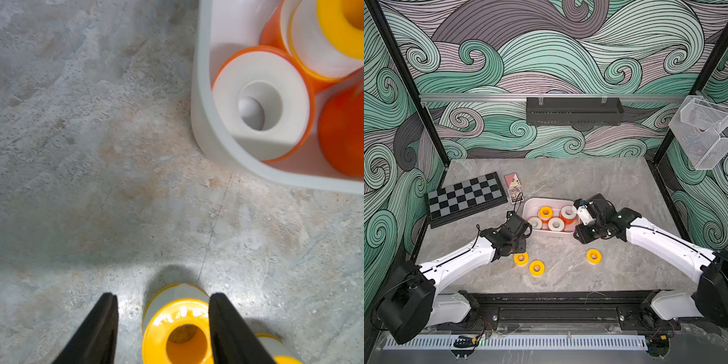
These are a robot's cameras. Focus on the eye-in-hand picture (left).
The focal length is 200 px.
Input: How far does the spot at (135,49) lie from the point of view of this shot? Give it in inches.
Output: roughly 6.1 inches
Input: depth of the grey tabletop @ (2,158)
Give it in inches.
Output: roughly 5.3 inches
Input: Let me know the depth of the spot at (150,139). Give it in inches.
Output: roughly 6.1 inches
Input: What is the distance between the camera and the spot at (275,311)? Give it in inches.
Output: roughly 6.7 inches
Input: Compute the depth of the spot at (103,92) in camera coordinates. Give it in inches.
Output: roughly 5.9 inches
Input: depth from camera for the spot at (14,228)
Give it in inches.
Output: roughly 5.3 inches
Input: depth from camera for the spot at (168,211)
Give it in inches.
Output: roughly 6.3 inches
